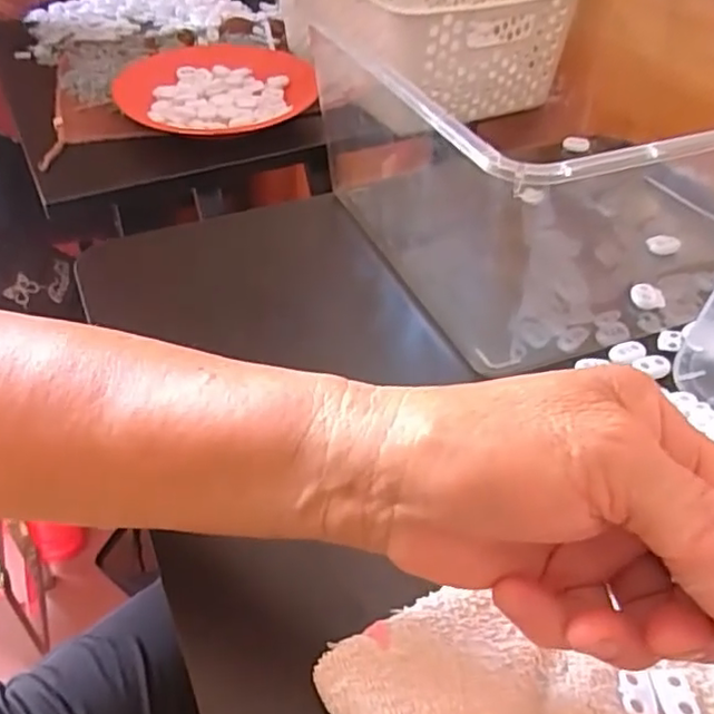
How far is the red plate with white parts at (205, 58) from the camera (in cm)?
67.6
